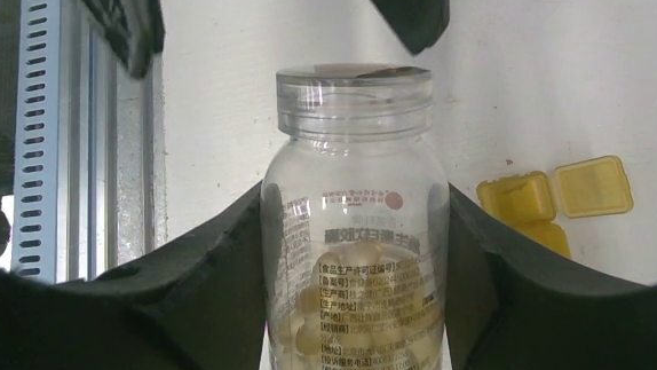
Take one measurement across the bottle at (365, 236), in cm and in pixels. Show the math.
Actual size ≈ 4.7 cm
Opposite edges: (262, 236), (446, 236)
Apparent size = 446 - 262 = 184 px
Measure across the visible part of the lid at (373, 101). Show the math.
Actual size ≈ 3.6 cm
Opposite edges: (277, 101), (430, 101)
Apparent size = 430 - 277 = 153 px
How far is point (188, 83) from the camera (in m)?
0.320
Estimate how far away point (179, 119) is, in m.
0.316
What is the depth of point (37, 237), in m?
0.324
